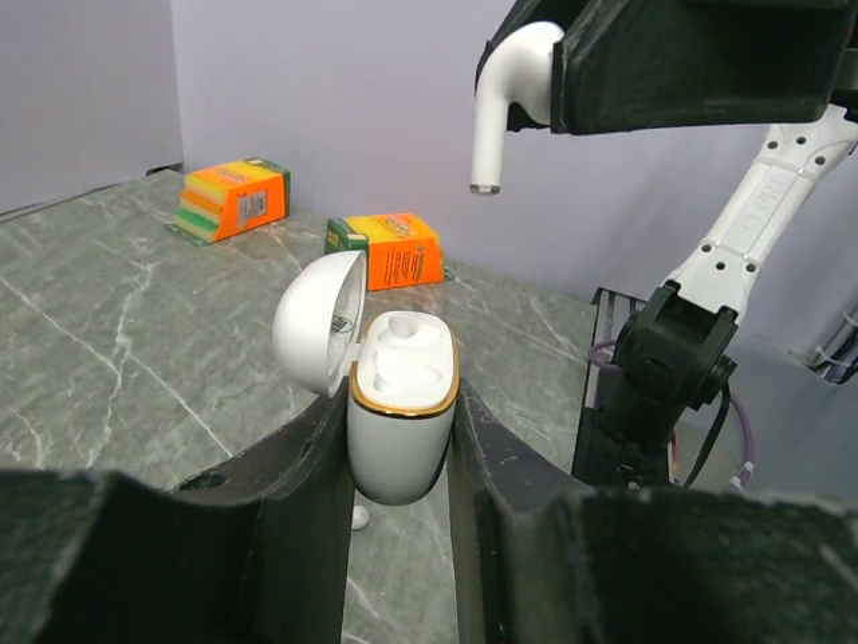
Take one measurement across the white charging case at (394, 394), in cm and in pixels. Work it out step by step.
Physical size ≈ 5.1 cm
Edges: (314, 263), (440, 469)
Size in pixels = √((440 − 314)² + (469 − 263)²) = 241 px
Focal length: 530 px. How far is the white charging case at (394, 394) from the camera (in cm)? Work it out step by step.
Depth = focal length × physical size / size in pixels = 530 × 5.1 / 241 = 11.2 cm
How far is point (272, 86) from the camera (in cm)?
76.9
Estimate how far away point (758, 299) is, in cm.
68.7
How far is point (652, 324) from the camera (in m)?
0.419
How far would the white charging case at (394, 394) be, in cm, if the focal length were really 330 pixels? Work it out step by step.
Depth = focal length × physical size / size in pixels = 330 × 5.1 / 241 = 7.0 cm
